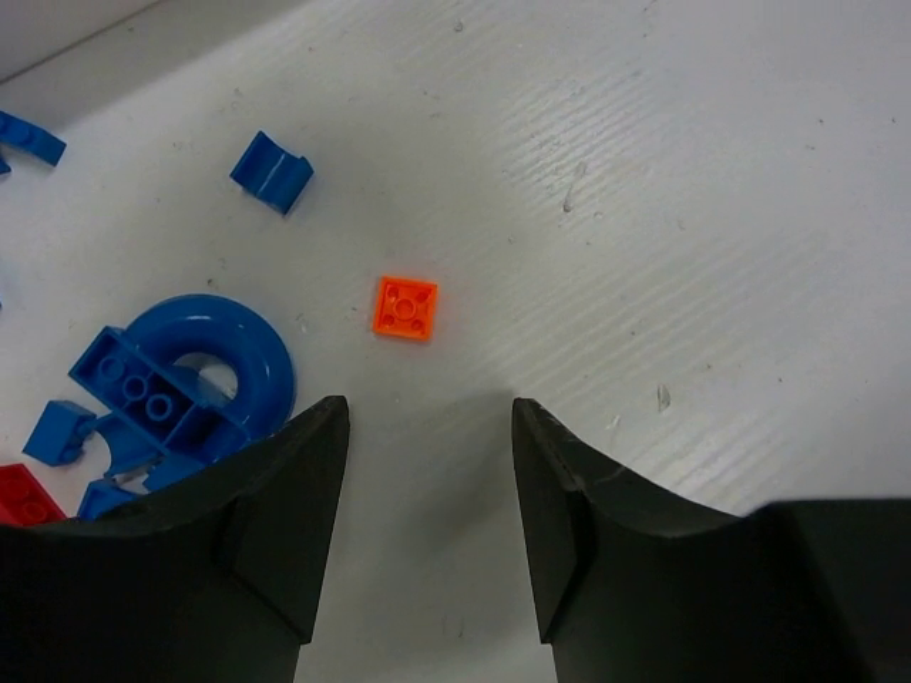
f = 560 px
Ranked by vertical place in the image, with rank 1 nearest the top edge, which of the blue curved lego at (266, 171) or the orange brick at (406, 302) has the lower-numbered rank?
The blue curved lego.
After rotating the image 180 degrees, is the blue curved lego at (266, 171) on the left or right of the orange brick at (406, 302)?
Right.
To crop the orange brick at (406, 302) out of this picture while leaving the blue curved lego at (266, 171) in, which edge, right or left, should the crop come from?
Right.
